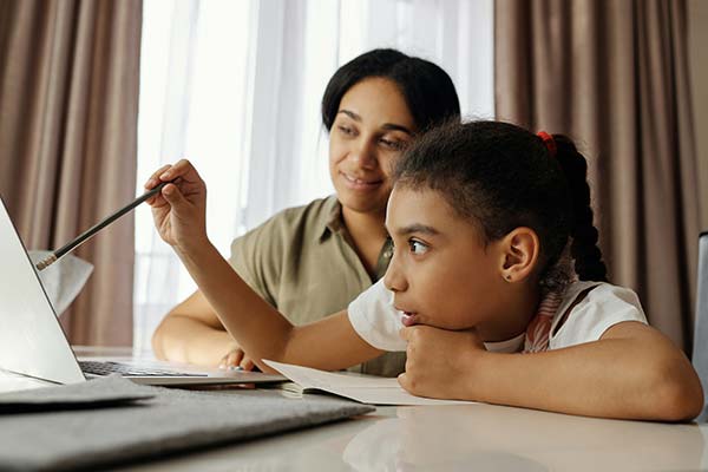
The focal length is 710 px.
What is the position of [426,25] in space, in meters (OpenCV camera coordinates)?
(0.28, -0.81, 2.74)

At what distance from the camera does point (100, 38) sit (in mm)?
2143

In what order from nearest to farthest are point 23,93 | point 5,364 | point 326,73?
point 5,364
point 23,93
point 326,73

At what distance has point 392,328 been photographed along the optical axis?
3.46 feet

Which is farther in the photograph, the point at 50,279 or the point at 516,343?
the point at 50,279

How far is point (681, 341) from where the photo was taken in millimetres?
2697

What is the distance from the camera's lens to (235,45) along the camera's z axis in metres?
2.38

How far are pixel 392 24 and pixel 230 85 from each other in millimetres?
682

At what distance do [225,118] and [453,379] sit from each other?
5.88 feet

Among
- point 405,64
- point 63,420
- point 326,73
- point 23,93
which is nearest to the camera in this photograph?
point 63,420

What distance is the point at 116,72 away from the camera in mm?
2131

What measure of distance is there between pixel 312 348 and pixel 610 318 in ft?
1.52

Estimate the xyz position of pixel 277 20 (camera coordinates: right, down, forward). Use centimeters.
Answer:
(-26, -74, 245)

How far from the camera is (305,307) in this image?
1466mm

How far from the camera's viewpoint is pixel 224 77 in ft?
7.74

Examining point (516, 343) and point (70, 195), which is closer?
point (516, 343)

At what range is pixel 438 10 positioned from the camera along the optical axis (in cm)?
277

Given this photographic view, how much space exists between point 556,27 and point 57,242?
1.98 m

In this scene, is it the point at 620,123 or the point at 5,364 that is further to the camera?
the point at 620,123

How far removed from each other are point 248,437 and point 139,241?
6.31ft

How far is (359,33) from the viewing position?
2580 millimetres

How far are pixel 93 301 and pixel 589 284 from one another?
1596 mm

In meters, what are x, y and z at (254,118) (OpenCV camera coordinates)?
(-0.33, -0.39, 2.38)
